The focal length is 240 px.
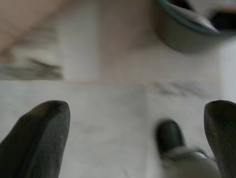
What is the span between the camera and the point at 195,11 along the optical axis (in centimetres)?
39.0

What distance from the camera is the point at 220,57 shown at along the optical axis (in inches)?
24.85

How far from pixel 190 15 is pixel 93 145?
411 mm

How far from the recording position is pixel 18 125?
7.4 cm

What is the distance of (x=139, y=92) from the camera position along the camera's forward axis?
2.117 ft

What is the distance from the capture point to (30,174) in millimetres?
59

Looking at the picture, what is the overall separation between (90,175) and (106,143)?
0.319 feet

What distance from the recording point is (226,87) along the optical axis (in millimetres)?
625

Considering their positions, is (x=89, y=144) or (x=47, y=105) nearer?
(x=47, y=105)

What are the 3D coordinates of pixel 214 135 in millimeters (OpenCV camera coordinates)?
(37, 18, 93)

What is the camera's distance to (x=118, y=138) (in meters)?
0.637

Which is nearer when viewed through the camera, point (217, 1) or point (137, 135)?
point (217, 1)

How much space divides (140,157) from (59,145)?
1.862 ft

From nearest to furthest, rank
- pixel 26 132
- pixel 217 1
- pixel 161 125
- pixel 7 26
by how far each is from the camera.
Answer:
pixel 26 132
pixel 217 1
pixel 7 26
pixel 161 125

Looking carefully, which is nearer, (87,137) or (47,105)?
(47,105)

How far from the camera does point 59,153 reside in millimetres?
88

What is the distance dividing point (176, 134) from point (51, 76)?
1.220 feet

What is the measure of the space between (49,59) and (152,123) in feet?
1.105

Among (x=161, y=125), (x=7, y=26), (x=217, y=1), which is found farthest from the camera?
(x=161, y=125)

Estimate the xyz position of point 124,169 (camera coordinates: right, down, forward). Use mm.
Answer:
(17, 209, 628)

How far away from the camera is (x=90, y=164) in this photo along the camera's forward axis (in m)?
0.641

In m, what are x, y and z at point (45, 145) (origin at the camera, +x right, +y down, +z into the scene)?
(-0.021, 0.017, 0.071)
